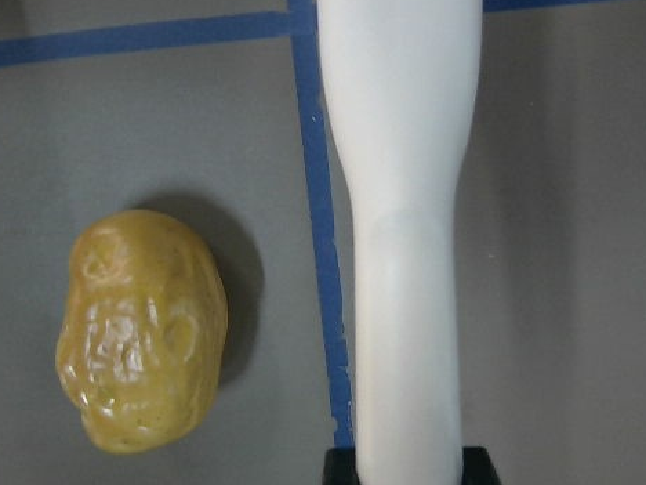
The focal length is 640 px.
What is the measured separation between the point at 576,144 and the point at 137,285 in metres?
0.181

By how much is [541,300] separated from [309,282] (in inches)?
3.97

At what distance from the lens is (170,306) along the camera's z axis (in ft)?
0.765

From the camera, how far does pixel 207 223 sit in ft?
0.900

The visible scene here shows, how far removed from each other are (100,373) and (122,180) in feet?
0.271

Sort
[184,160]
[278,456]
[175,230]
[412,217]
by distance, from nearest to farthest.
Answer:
[412,217] → [175,230] → [184,160] → [278,456]

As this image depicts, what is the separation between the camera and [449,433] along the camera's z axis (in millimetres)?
132

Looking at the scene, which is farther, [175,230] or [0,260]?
[0,260]

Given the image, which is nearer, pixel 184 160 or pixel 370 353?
pixel 370 353

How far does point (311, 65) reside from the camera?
25.8 centimetres

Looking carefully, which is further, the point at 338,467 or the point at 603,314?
the point at 603,314

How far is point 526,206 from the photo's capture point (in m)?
0.265

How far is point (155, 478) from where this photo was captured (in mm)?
300

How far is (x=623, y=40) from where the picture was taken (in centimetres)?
25.0

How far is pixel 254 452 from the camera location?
0.295 m

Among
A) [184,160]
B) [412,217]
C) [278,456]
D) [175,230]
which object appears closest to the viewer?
[412,217]

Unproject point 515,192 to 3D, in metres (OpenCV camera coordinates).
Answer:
(0.080, -0.021, 0.264)

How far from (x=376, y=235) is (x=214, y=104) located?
0.148 m

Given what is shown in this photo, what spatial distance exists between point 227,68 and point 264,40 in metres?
0.018

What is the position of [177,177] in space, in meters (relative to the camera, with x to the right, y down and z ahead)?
(-0.060, -0.027, 0.271)

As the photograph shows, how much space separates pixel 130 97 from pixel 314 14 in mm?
81

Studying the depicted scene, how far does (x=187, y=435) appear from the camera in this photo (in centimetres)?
29.5

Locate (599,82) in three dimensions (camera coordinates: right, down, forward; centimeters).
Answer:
(11.1, -6.4, 25.3)
